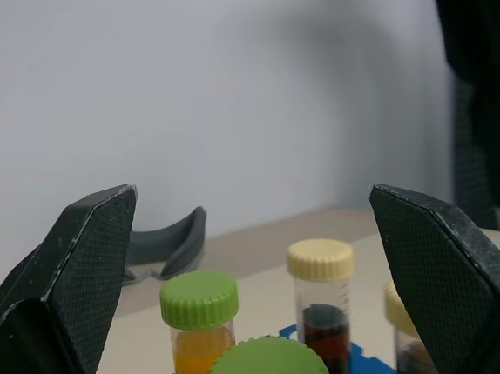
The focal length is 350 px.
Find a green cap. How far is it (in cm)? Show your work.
Location: (199, 299)
Edges: (160, 303), (237, 296)
Size in the image = √((237 − 160)² + (303 − 296)²) = 77 px
Real size ≈ 3.4 cm
Depth = focal length × real size ÷ size in the image = 350 × 3.4 ÷ 77 = 15.5 cm
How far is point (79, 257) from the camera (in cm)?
6.4
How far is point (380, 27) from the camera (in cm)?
86.3
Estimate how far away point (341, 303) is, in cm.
18.1
